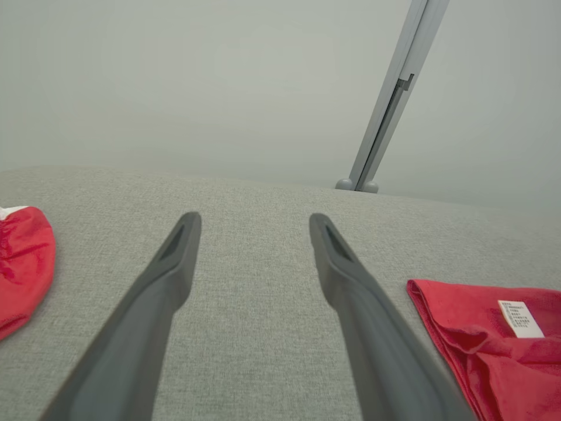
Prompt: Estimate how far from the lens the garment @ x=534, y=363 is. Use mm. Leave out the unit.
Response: 216

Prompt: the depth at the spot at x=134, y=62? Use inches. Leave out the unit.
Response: 21.4

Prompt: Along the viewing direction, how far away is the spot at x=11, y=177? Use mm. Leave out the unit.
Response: 334

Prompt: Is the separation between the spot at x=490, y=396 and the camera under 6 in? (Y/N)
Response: N

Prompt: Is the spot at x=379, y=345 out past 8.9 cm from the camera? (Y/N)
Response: N

